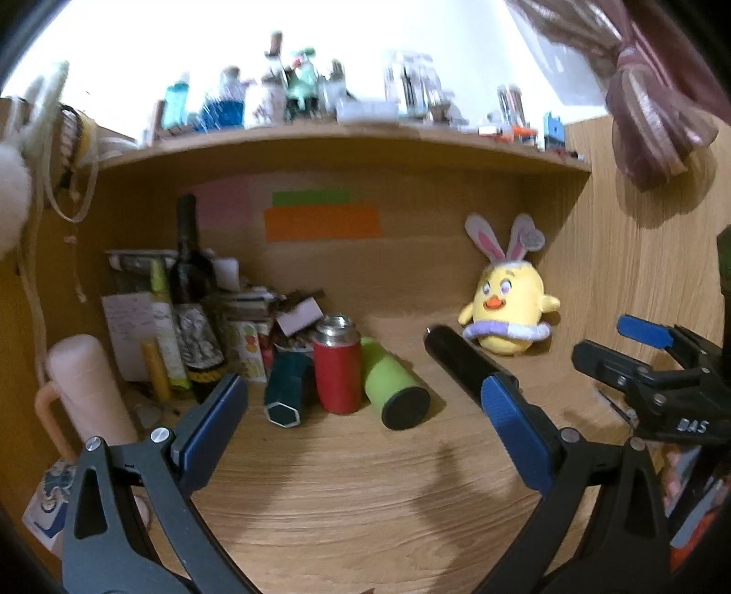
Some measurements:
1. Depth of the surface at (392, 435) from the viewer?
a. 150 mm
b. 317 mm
b.
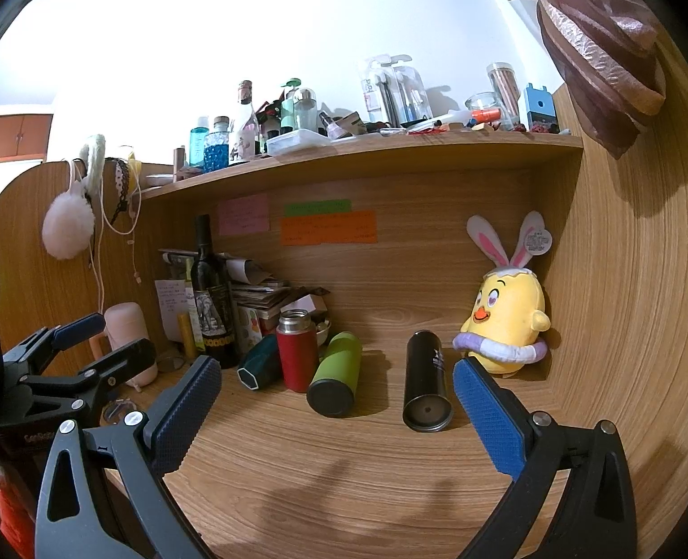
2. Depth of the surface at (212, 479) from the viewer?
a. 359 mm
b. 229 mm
b.
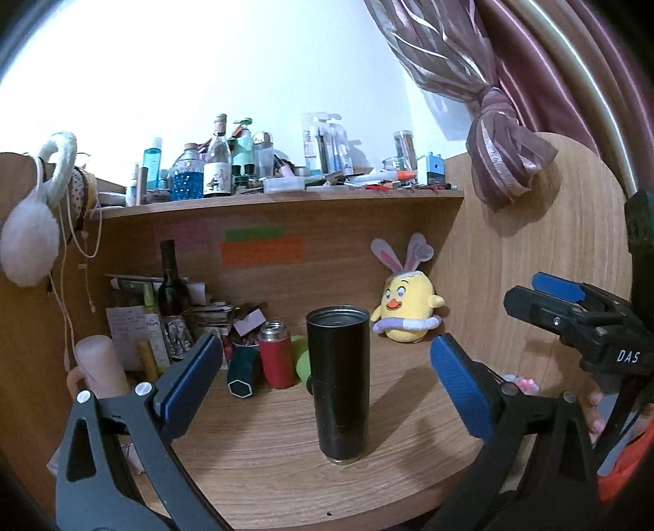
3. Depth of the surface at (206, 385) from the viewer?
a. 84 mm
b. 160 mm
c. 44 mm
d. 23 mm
a.
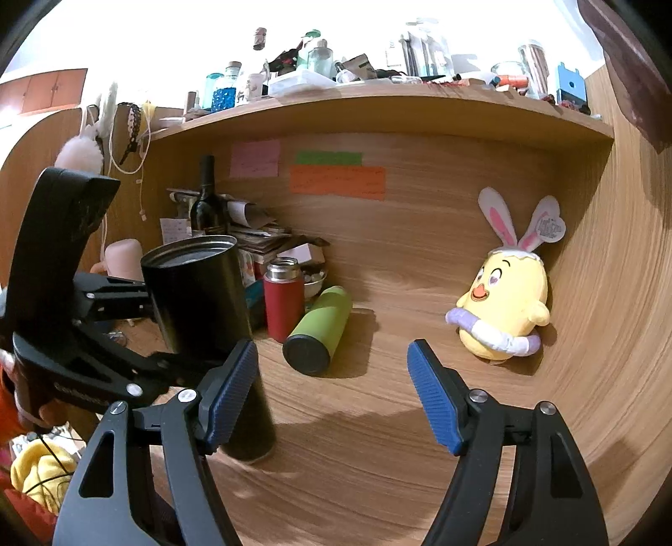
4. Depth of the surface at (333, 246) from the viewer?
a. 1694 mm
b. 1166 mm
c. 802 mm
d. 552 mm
d.
